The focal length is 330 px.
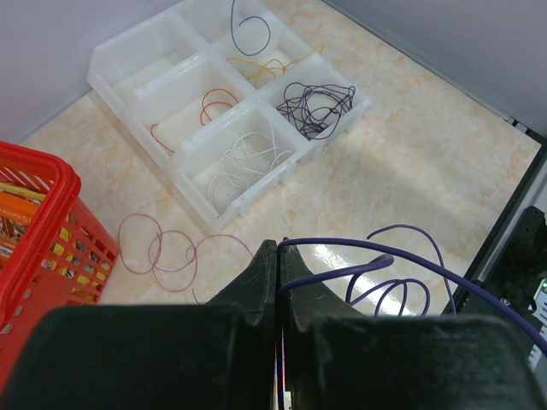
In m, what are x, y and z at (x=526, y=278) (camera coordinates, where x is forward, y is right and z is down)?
(0.520, 0.392, 0.114)

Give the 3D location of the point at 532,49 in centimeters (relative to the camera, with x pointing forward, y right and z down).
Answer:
(59.3, 45.6, -28.1)

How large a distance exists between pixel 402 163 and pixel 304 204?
197 mm

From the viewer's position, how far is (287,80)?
1.782 feet

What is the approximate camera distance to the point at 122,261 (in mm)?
502

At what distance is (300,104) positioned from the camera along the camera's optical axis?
605mm

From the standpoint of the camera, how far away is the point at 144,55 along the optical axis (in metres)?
0.60

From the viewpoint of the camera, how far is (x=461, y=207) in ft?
1.89

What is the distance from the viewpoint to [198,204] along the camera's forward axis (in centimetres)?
50.4

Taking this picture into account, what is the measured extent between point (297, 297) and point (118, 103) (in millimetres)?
570

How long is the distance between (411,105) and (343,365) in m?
0.70

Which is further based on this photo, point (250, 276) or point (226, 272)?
point (226, 272)

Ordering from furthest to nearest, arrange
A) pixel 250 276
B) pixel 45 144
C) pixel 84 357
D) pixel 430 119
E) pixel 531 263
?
pixel 430 119, pixel 45 144, pixel 531 263, pixel 250 276, pixel 84 357

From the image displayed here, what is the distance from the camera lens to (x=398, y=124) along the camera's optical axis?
24.66 inches

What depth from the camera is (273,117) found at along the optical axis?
1.691 feet

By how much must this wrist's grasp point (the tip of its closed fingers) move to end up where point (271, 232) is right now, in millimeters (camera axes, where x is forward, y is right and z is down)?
(386, -11, 24)

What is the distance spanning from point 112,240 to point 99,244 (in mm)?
32

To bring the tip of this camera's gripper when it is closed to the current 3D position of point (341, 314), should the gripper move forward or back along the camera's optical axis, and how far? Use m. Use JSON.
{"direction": "back", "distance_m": 0.116}

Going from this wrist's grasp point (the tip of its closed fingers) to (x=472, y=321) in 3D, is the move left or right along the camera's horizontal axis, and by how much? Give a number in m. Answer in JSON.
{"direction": "right", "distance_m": 0.018}

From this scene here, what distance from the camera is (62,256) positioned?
0.34 metres

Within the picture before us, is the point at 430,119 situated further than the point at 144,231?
Yes

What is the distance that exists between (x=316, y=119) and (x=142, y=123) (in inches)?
11.96

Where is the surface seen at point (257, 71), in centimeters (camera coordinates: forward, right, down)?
(63.8, -3.9, -25.7)

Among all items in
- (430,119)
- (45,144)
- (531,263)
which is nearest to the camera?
(531,263)

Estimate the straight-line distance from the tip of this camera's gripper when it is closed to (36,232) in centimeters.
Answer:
23.2

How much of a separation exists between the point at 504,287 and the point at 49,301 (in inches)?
24.25
